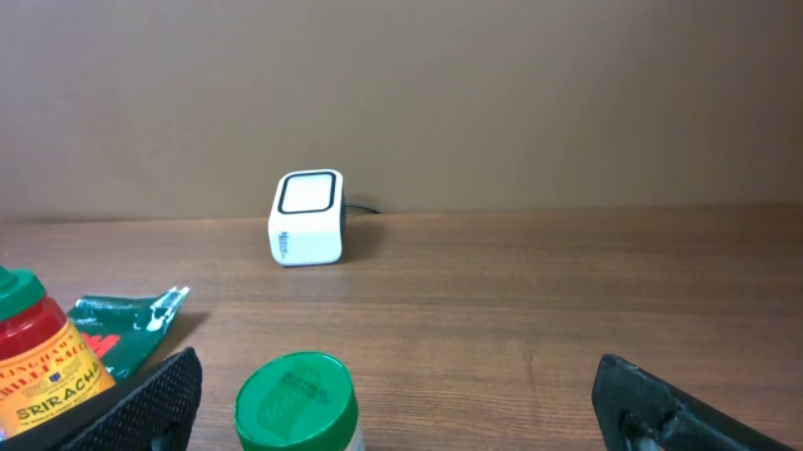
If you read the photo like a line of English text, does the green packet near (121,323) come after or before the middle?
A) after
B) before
B
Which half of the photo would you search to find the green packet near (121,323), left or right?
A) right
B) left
B
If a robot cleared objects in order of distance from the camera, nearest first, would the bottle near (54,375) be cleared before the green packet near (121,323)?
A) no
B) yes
B
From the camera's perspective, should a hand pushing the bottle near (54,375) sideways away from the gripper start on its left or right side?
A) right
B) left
A
